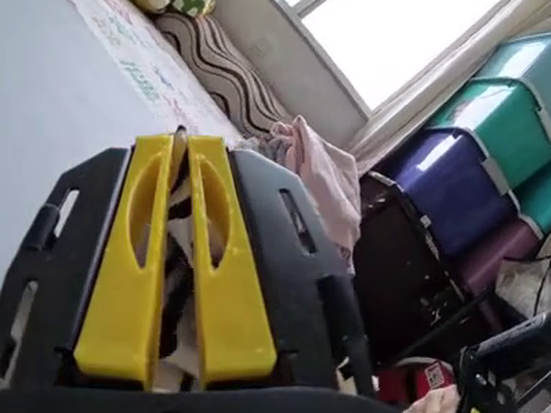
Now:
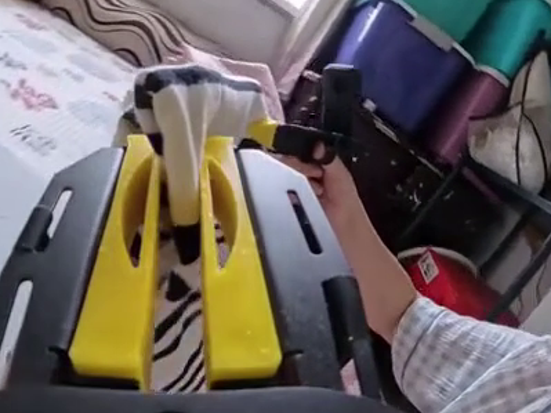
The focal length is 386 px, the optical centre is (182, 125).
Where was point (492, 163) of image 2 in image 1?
[513, 301]
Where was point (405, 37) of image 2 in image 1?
[472, 172]
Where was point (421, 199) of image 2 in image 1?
[441, 317]
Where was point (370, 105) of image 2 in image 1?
[426, 221]
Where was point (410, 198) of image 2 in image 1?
[433, 313]
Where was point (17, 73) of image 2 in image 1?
[170, 92]
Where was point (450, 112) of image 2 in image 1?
[487, 247]
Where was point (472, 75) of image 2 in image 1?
[514, 220]
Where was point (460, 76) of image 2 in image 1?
[504, 219]
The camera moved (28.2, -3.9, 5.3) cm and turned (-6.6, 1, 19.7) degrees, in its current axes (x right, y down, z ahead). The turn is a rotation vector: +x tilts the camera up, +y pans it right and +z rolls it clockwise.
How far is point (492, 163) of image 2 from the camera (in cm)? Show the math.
Same point in image 1: (513, 301)
Lens distortion: too large to triangulate
Estimated depth ≈ 93.5 cm
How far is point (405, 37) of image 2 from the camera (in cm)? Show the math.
Same point in image 1: (472, 172)
Lens distortion: too large to triangulate
Estimated depth ≈ 116.7 cm
